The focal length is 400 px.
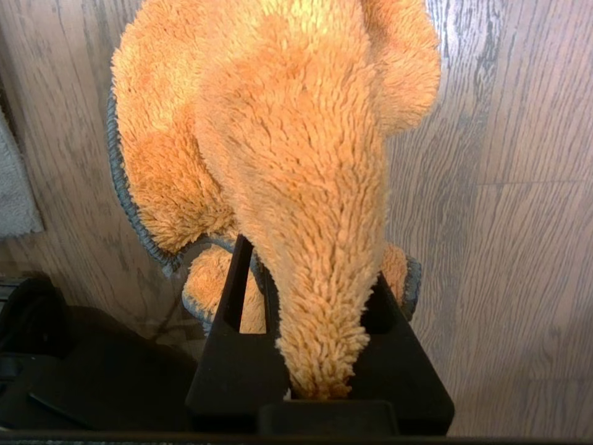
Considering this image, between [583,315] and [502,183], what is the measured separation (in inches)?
10.11

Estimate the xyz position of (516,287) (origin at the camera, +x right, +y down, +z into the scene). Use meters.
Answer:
(0.294, 0.088, 0.554)

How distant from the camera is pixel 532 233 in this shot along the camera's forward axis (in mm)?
520

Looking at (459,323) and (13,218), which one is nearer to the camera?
(13,218)

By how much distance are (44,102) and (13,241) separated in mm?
194

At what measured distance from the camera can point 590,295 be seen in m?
0.57

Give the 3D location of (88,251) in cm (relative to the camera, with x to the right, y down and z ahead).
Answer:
(-27.7, 3.8, 49.0)

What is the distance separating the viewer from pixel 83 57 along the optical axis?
396 millimetres

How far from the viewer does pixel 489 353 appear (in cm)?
60.2

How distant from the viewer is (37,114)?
0.42m

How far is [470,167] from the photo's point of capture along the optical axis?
0.47 metres

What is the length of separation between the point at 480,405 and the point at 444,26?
56.8 centimetres

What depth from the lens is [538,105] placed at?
17.79 inches

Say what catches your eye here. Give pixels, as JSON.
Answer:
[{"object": "cloth", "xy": [288, 135]}]

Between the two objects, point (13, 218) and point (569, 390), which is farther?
point (569, 390)

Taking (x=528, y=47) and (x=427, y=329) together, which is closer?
(x=528, y=47)

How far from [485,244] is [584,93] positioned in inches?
7.76

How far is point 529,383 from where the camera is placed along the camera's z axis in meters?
0.63
